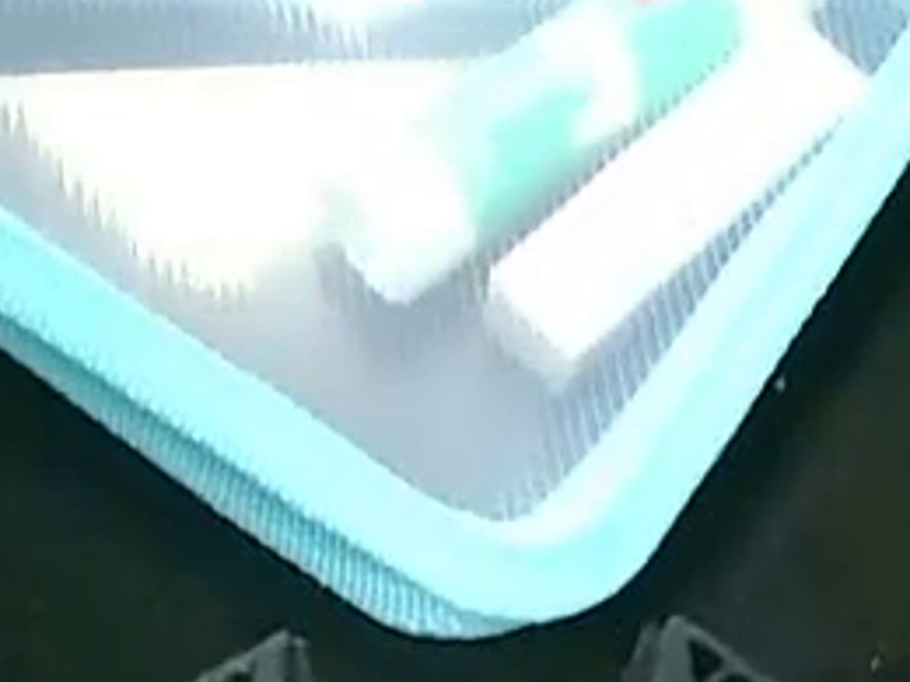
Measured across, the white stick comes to 0.7 inches.
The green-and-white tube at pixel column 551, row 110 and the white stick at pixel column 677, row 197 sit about 0.9 inches from each other.
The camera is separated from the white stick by 9.0 inches.
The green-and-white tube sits 9.2 inches from the camera.
